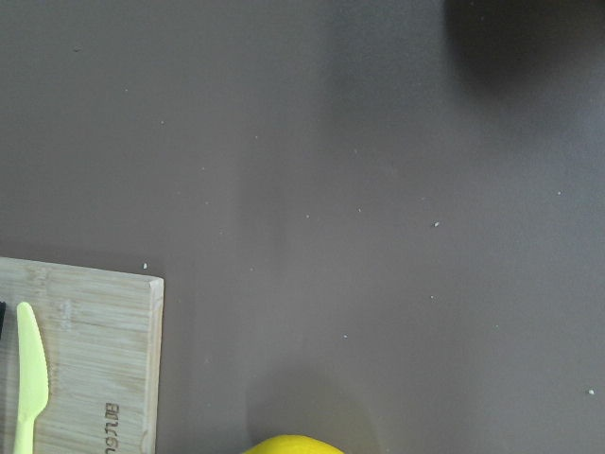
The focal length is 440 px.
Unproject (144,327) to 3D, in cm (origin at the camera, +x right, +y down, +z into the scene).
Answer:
(-10.4, 6.7, 28.6)

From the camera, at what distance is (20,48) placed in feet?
1.05

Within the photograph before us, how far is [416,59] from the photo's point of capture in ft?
0.86

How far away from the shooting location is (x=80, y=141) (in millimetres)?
311

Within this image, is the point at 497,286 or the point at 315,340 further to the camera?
the point at 315,340

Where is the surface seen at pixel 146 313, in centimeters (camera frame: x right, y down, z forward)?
(-10.3, 5.7, 28.6)

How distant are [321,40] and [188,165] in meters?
0.12

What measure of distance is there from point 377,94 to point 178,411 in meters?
0.25

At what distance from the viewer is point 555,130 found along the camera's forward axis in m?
0.25

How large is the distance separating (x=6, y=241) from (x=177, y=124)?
0.16 m

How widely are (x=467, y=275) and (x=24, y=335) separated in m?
0.29

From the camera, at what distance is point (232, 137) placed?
0.29 metres

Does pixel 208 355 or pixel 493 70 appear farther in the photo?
pixel 208 355

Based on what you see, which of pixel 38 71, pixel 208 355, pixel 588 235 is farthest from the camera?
pixel 38 71

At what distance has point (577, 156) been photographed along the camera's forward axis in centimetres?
24.5

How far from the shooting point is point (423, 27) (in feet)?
0.85

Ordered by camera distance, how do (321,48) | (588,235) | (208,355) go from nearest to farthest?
(588,235) < (321,48) < (208,355)

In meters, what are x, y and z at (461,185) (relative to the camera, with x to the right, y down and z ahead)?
(0.093, -0.023, 0.258)

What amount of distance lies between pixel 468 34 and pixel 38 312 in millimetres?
331

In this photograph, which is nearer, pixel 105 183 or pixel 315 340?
pixel 315 340

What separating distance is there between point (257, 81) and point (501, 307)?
0.20 metres

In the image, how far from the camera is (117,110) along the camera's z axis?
0.999 ft

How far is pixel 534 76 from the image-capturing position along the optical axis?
24.9 centimetres
